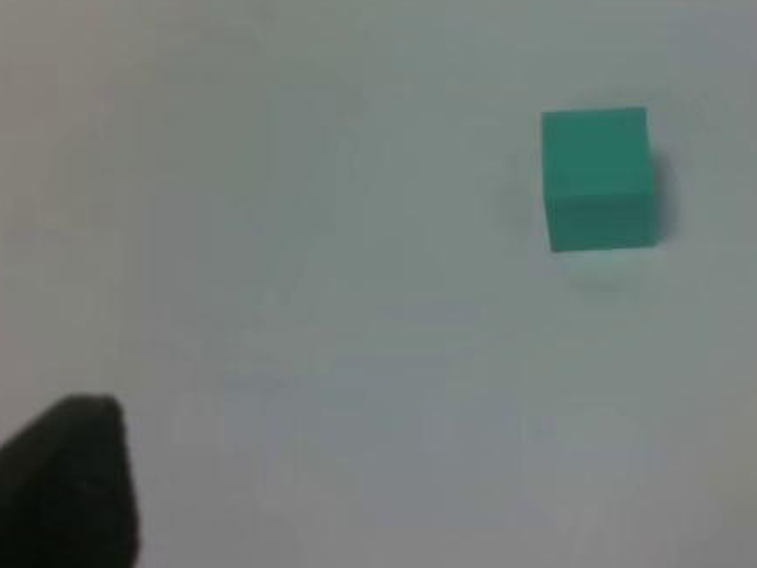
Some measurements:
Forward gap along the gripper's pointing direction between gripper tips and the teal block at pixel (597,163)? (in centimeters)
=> About 26.4 cm.
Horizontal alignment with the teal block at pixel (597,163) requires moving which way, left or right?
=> Right.
